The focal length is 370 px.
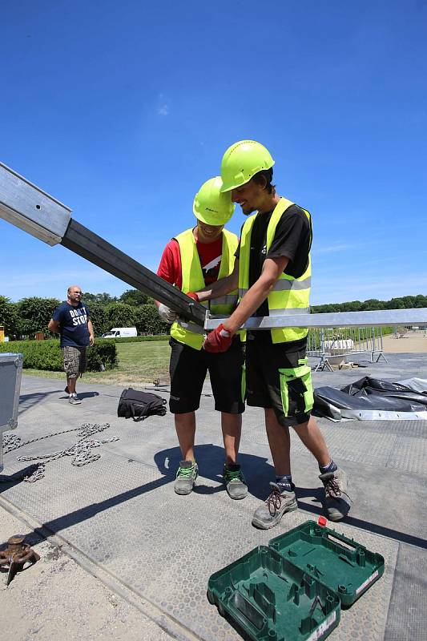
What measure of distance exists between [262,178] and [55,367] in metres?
12.0

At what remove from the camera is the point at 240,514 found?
2193 millimetres

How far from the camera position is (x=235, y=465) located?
257 cm

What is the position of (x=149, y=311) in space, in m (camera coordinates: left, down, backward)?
(11.22, -1.61, -65.19)

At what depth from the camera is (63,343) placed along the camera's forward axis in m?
5.91

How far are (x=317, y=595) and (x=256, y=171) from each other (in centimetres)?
195

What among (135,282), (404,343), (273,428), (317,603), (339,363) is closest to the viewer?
(317,603)

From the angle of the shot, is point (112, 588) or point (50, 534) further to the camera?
point (50, 534)

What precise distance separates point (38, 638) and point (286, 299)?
5.94 ft

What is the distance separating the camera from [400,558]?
1752 millimetres

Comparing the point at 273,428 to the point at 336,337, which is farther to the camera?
the point at 336,337

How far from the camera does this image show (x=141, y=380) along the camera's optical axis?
8562 mm

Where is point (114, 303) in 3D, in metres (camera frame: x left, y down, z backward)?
(16.77, -2.93, -63.38)

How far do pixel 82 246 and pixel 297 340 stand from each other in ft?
4.01

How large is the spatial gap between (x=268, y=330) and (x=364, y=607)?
1.31m

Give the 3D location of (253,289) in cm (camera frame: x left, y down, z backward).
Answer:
(-21, -16, -197)

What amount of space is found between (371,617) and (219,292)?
1.86 m

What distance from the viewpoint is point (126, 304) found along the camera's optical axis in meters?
62.1

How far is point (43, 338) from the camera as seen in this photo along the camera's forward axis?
2989cm

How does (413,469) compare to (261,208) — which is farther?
(413,469)

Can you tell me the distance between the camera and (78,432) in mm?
4027

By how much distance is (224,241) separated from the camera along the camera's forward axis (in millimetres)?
2639

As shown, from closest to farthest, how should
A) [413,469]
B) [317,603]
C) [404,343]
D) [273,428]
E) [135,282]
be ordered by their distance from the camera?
[317,603]
[135,282]
[273,428]
[413,469]
[404,343]
